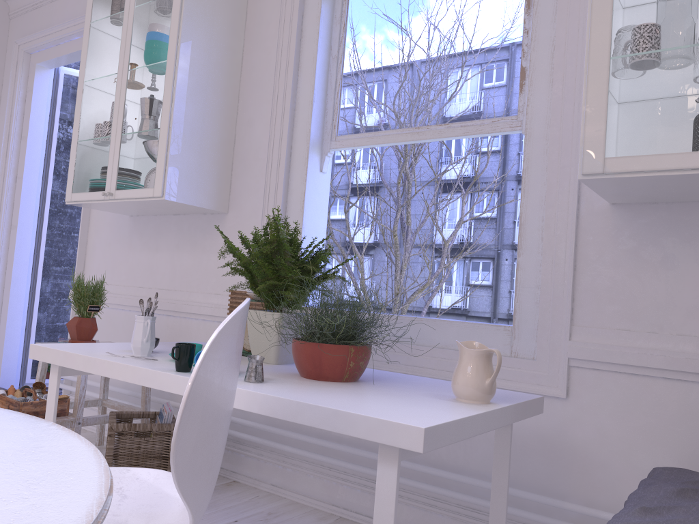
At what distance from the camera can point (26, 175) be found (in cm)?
440

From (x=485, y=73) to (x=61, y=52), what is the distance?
10.5ft

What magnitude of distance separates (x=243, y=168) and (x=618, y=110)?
186cm

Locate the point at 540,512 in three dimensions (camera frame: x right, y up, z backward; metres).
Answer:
(0.64, -0.84, -2.02)

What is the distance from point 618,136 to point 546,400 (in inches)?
35.8

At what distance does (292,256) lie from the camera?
208cm

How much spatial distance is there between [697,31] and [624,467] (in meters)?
1.27

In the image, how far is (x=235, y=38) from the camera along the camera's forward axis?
3037 millimetres

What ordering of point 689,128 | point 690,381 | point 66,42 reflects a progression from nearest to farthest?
point 689,128, point 690,381, point 66,42

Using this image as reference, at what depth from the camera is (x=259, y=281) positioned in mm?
2058

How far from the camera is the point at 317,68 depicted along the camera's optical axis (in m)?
2.84

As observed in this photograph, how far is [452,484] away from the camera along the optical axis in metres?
2.20

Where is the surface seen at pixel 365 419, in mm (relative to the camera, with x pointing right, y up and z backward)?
(33, -327, -1255)

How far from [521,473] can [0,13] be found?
4.84 meters

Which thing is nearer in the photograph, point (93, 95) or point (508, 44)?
point (508, 44)

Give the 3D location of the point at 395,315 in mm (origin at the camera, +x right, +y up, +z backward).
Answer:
(187, -217, -2454)

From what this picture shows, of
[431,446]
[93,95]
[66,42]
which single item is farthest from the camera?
[66,42]

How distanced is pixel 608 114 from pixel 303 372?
110cm

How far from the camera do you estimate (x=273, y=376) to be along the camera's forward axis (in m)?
1.72

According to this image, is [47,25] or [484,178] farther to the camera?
[484,178]

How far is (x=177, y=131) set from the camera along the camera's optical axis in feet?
9.06

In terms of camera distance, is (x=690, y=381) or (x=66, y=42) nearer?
(x=690, y=381)

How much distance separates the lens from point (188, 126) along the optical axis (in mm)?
2814
